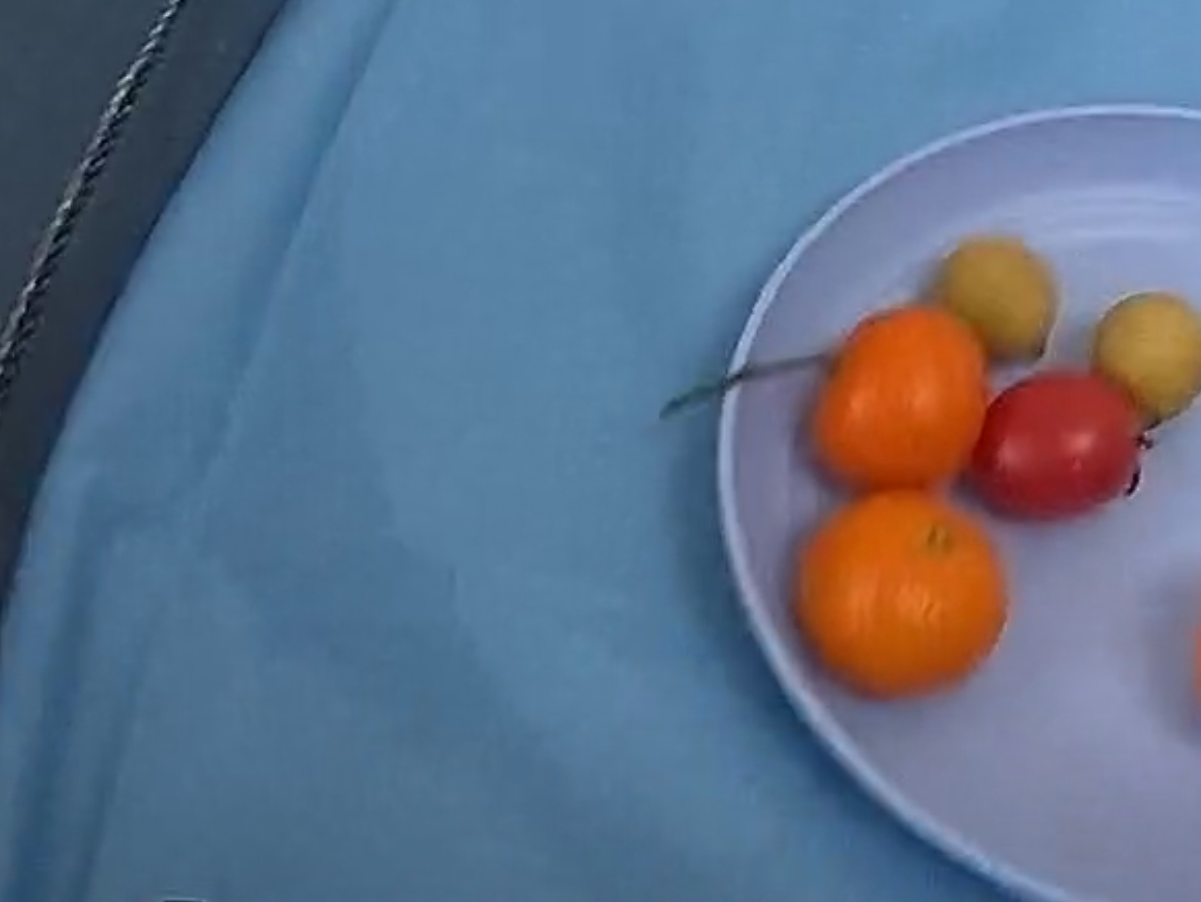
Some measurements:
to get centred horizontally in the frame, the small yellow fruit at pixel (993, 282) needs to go left.
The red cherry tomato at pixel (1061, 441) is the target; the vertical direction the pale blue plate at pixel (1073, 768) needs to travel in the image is up.
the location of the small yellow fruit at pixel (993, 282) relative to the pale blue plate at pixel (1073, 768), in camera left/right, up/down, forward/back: 9 mm left, 98 mm up and 37 mm forward
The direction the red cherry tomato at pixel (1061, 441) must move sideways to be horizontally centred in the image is left.
